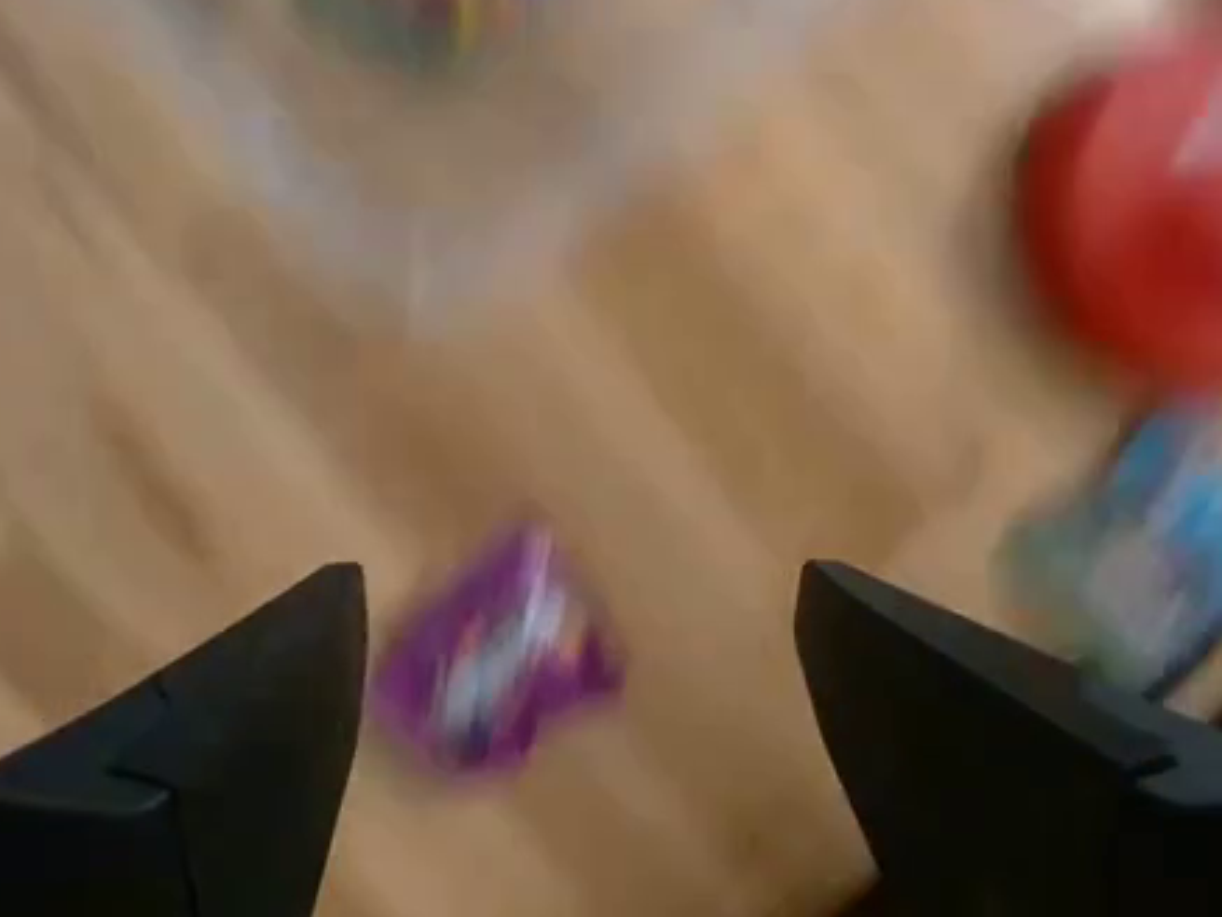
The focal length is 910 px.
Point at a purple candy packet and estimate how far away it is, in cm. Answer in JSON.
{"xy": [501, 661], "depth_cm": 34.2}
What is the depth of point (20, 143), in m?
0.32
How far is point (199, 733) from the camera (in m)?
0.06
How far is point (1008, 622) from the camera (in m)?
0.36
